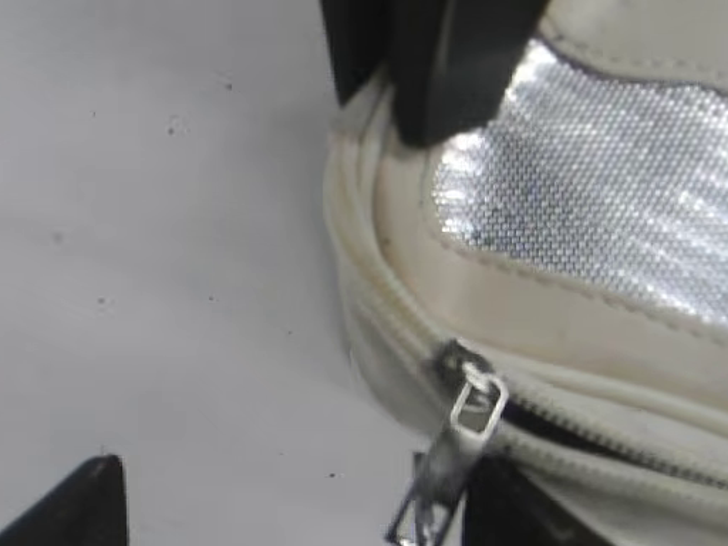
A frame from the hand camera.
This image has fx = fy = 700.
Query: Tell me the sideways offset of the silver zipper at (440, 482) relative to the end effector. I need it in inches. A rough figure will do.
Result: 1in right
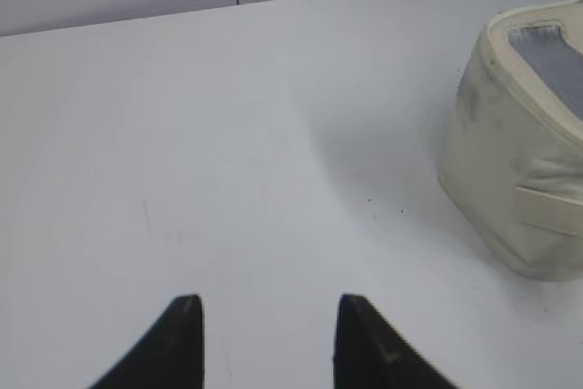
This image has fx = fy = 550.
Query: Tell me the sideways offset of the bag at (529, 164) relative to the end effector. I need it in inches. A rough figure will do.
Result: 7in right
